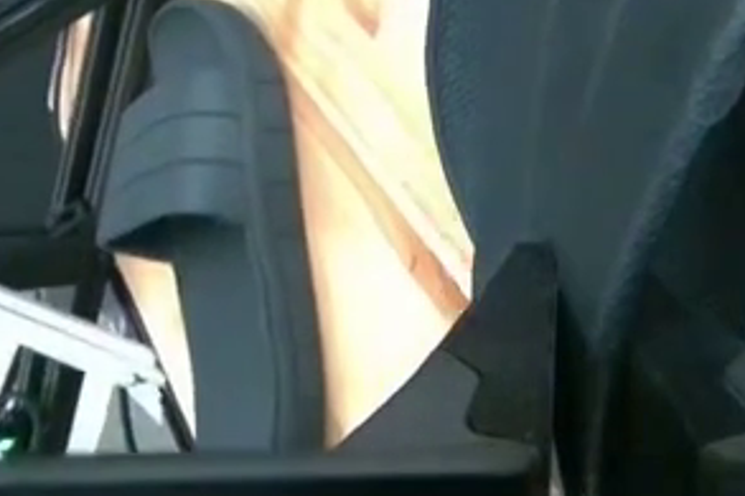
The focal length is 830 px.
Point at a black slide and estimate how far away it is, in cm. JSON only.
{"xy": [202, 199], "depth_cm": 34.0}
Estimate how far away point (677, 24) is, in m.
0.08
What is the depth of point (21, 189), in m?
0.56
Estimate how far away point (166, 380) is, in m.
0.49
